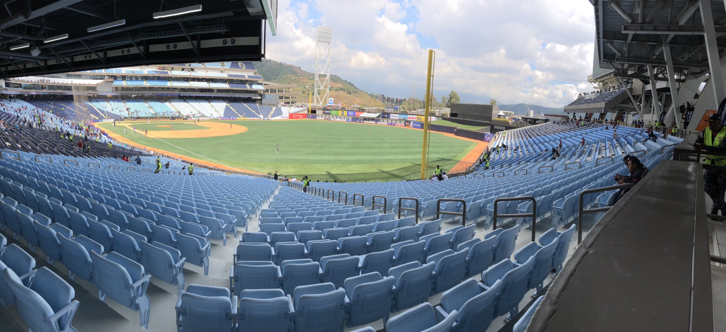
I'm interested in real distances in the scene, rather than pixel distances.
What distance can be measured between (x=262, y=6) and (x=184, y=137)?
157 feet

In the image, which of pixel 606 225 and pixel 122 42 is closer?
pixel 606 225

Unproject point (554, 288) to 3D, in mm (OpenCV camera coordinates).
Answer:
(742, 475, 1360)

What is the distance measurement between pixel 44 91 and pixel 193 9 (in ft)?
289

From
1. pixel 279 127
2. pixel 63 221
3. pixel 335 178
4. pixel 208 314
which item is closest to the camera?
pixel 208 314

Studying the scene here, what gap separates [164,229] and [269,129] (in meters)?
59.0

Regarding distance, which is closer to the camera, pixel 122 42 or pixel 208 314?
pixel 208 314

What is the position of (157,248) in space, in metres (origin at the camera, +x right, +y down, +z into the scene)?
(-2.36, 0.95, 4.04)

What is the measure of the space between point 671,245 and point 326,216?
682cm

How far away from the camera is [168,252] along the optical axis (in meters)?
3.99

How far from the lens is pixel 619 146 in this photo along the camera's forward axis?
66.9ft

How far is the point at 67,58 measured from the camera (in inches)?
610

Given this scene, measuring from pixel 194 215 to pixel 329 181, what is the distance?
20682 mm

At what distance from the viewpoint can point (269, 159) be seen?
3581 cm

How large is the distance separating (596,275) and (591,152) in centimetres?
2458

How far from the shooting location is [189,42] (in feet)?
36.7

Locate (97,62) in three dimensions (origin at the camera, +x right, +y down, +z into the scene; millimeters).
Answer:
(-11004, -4300, 14547)

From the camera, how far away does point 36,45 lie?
12602 millimetres

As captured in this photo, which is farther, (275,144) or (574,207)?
(275,144)

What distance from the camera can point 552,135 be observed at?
37.5m

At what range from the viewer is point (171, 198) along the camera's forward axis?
9531 mm

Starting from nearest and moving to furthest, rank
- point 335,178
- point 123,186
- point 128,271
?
1. point 128,271
2. point 123,186
3. point 335,178

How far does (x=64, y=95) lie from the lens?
242ft
